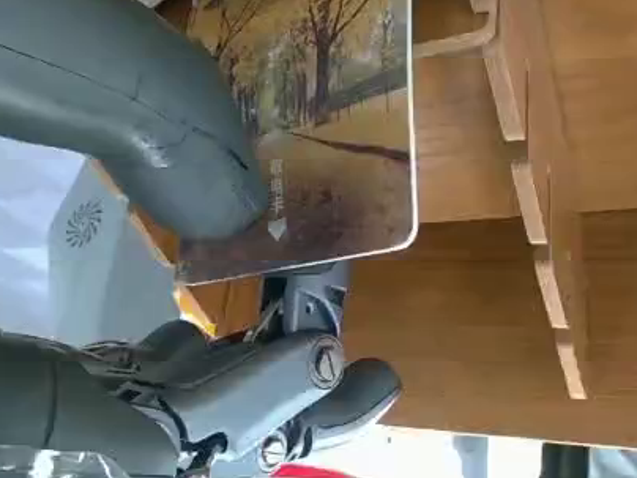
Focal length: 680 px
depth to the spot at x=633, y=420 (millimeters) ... 184
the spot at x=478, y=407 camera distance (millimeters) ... 202
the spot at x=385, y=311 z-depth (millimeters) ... 232
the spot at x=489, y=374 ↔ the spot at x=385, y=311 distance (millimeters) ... 41
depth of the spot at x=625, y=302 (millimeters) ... 201
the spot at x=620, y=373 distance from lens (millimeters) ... 191
